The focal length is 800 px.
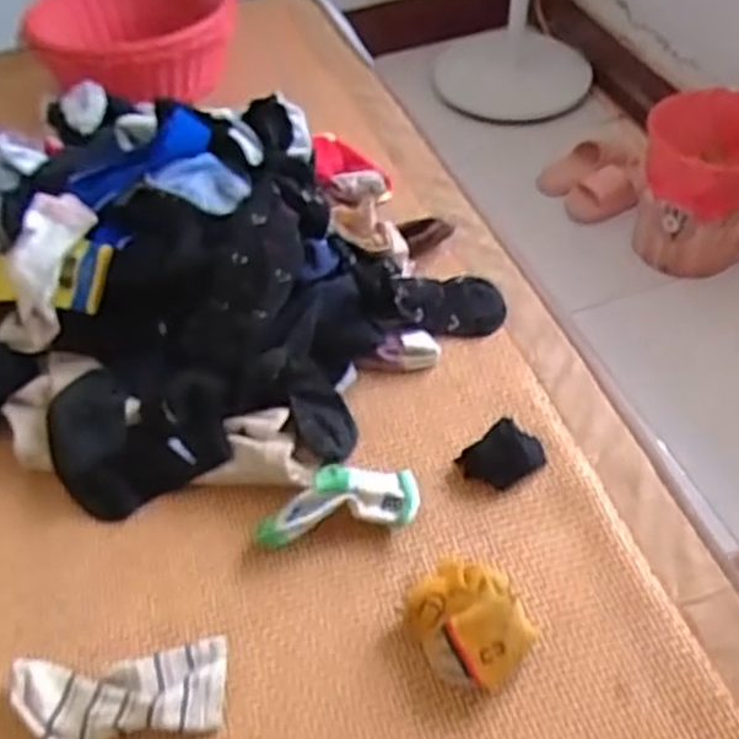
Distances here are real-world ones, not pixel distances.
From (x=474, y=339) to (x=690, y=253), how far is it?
2.715 ft

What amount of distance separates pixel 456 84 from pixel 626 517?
4.941ft

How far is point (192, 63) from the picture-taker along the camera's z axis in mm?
1028

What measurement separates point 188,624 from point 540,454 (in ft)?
1.018

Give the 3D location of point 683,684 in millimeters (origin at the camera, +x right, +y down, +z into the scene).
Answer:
(217, 218, 547)

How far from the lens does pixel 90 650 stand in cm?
60.1

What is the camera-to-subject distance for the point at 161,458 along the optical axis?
0.682 meters

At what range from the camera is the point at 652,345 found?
1.364 m

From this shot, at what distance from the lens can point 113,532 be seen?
0.664m

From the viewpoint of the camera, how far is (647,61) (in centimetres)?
176.7

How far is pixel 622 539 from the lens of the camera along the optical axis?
2.029 feet

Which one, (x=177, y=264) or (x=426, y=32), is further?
(x=426, y=32)

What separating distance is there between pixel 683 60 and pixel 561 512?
1.340m

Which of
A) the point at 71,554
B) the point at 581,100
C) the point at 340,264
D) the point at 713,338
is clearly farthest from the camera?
the point at 581,100

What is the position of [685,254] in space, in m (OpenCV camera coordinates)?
(0.563, -0.204, 1.428)

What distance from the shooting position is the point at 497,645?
543mm

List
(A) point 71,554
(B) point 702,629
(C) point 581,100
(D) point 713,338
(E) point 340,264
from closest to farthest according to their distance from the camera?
1. (B) point 702,629
2. (A) point 71,554
3. (E) point 340,264
4. (D) point 713,338
5. (C) point 581,100

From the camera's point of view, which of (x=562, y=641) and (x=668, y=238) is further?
(x=668, y=238)

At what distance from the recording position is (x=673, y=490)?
25.64 inches

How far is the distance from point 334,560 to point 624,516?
9.17 inches

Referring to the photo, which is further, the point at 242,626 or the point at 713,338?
the point at 713,338

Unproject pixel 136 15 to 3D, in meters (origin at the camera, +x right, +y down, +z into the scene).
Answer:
(-0.346, -0.526, 1.204)

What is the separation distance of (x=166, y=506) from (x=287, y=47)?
2.240 feet
